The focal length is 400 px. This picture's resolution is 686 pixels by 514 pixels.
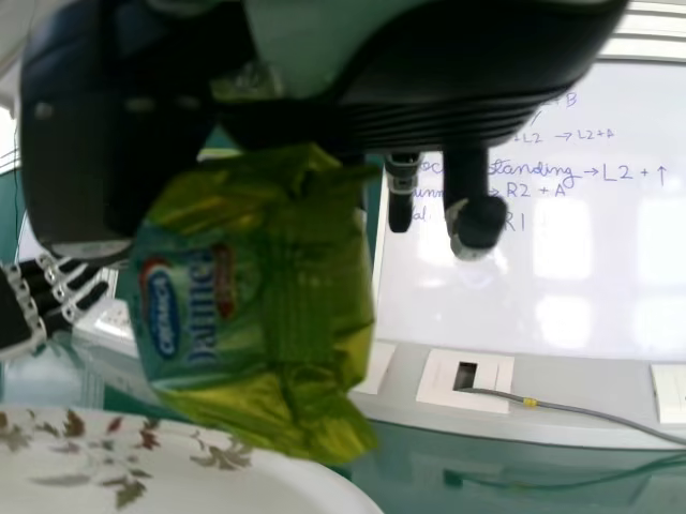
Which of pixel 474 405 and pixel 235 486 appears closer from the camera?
pixel 235 486

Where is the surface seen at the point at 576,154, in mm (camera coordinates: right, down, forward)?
(294, -141, 528)

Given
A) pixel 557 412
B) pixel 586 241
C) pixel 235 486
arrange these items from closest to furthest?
1. pixel 235 486
2. pixel 557 412
3. pixel 586 241

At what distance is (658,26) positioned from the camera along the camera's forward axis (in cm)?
51.3

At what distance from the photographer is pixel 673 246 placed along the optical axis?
44.5 centimetres

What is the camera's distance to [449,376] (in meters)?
0.469

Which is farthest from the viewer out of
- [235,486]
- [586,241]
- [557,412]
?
[586,241]

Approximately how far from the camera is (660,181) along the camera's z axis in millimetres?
469

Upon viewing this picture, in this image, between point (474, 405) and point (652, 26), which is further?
point (652, 26)

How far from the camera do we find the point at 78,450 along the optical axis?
0.203m

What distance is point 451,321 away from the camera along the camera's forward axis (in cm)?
53.7

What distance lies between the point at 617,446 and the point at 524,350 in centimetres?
17.3

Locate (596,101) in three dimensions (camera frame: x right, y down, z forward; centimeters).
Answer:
(34.0, -23.0, 53.0)

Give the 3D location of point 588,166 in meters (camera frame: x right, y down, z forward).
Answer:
(0.308, -0.123, 0.517)

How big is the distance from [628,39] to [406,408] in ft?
2.186

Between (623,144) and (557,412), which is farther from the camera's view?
(623,144)

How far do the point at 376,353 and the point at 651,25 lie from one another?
706 mm

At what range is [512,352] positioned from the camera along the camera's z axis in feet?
1.615

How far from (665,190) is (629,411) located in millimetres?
305

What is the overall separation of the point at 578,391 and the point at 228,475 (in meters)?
0.374

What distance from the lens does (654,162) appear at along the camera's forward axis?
1.568 feet

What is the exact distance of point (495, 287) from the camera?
52.9 cm

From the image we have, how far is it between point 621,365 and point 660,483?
0.588 ft
